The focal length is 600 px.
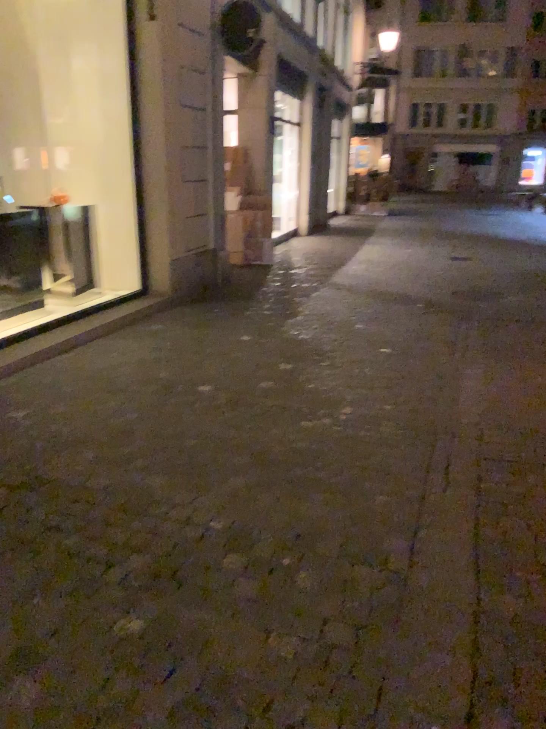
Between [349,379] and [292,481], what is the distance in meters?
1.51

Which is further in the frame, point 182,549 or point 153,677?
point 182,549

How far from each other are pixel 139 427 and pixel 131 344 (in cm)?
156

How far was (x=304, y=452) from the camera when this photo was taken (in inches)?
123

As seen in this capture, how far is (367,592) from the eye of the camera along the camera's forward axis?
2117 millimetres

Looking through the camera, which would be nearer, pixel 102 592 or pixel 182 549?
pixel 102 592

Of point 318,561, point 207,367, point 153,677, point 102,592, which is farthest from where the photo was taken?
point 207,367

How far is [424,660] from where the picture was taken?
183 cm

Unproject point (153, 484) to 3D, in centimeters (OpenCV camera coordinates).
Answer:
(-54, 58, 276)

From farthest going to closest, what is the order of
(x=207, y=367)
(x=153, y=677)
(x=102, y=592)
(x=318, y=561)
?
(x=207, y=367) → (x=318, y=561) → (x=102, y=592) → (x=153, y=677)

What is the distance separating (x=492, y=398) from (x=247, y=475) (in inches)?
76.9

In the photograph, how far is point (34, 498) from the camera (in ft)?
8.51

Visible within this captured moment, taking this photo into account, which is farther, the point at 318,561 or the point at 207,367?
the point at 207,367

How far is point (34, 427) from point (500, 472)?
2444 millimetres

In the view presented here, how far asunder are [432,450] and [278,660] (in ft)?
5.57

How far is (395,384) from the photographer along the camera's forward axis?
4.15 meters

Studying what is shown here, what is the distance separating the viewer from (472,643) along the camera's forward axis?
1.89 m

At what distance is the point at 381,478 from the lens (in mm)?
2904

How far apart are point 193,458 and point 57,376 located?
4.93 feet

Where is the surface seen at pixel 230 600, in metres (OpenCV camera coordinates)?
(-0.14, 0.83, 2.04)

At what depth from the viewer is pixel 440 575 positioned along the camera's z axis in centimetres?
221

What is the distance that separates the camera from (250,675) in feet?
5.73

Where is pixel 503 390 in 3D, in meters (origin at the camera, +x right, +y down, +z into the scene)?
(1.60, 0.23, 4.16)
